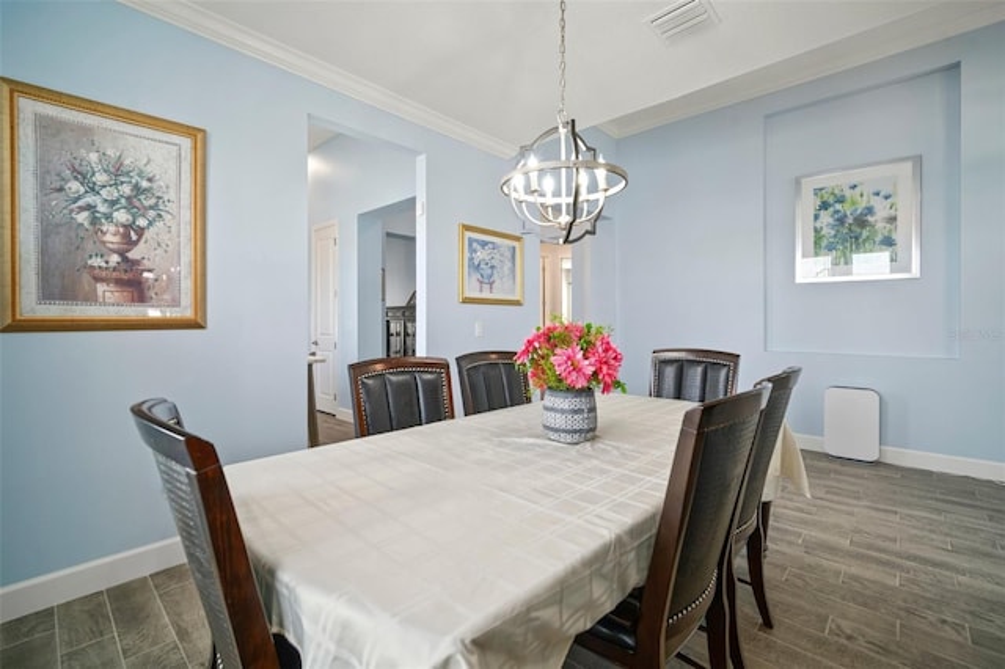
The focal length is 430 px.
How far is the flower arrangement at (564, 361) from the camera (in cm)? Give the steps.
Endpoints: (514, 356), (622, 360)
Real size ~ 37.3 cm
Apparent size = sqrt((622 - 514)**2 + (360 - 356)**2) = 108 px
Distance from the camera = focal length * real size / apparent size = 430 * 37.3 / 108 = 148.5 cm
